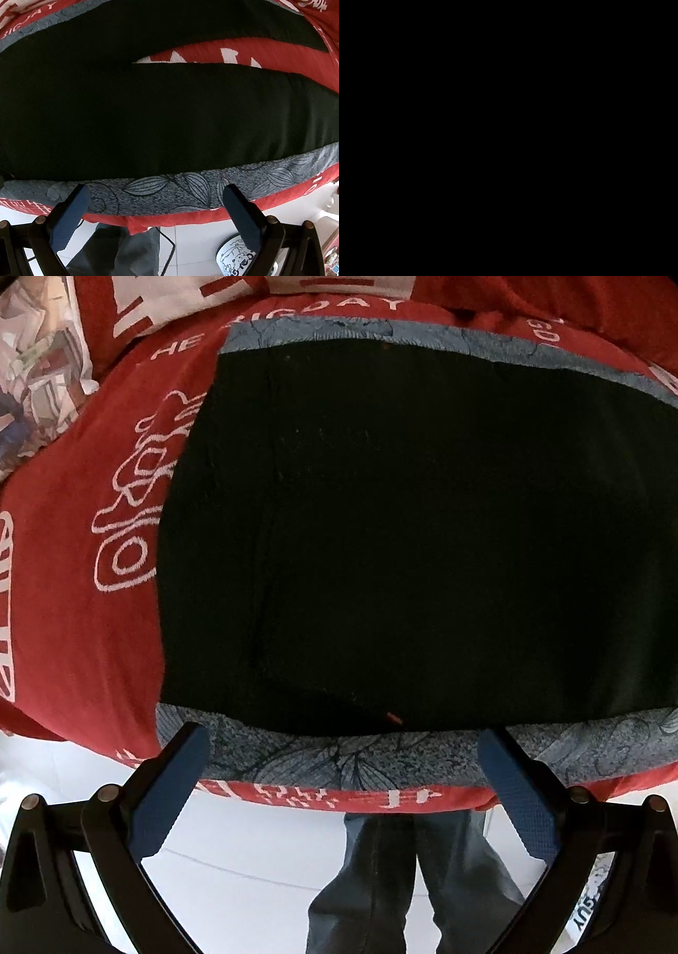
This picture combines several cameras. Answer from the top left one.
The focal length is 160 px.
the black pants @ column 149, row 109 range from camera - 15 centimetres
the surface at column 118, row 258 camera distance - 30 centimetres
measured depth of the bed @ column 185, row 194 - 16 centimetres
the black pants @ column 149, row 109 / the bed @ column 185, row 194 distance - 9 centimetres
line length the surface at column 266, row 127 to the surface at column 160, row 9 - 20 centimetres
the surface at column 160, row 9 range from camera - 16 centimetres
